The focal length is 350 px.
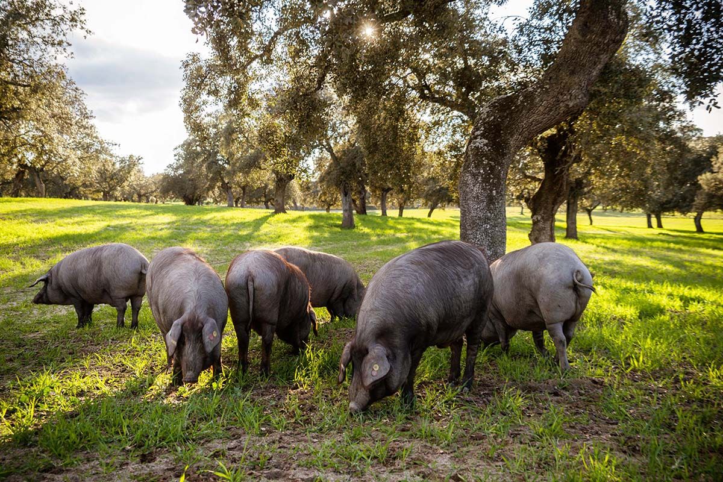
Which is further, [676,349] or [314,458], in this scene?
[676,349]

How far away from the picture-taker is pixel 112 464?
3012 mm

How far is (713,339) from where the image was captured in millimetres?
5883

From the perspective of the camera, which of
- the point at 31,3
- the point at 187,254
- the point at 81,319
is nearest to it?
the point at 187,254

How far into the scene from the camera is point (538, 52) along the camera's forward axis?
10.4 meters

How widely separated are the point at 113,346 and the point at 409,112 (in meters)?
9.76

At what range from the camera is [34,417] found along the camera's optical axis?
3803 millimetres

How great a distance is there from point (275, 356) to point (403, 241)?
53.3 ft

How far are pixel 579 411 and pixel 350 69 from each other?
852 cm

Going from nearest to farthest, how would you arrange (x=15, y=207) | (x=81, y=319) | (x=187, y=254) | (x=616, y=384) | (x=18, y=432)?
1. (x=18, y=432)
2. (x=616, y=384)
3. (x=187, y=254)
4. (x=81, y=319)
5. (x=15, y=207)

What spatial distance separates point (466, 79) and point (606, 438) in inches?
369

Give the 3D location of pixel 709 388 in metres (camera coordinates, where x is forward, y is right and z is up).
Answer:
(4.30, 4.21, -1.79)

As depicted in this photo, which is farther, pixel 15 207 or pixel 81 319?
pixel 15 207

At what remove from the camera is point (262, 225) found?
24.2m

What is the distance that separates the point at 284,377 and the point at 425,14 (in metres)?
8.48

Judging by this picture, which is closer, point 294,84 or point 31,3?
point 294,84

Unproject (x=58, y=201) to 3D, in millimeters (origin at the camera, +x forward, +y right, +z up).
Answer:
(28656, -24445, 3186)

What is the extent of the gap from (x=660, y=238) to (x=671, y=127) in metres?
28.4

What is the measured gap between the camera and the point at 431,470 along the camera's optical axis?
2.91 m

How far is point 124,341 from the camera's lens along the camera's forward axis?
627 cm

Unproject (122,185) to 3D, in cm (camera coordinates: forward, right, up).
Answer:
(6212, -4192, 976)

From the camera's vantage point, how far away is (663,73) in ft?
34.8

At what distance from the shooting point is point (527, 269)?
197 inches
